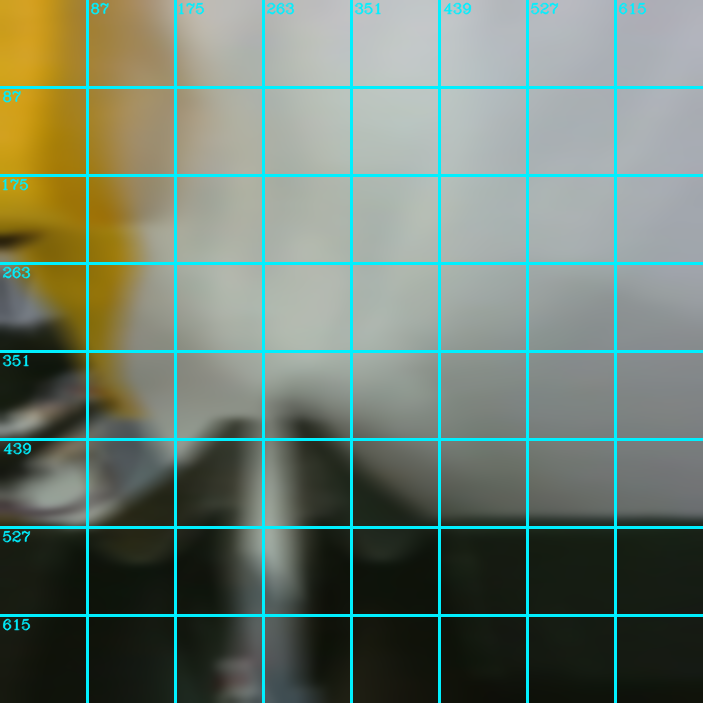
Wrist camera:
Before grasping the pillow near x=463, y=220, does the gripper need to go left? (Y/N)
N
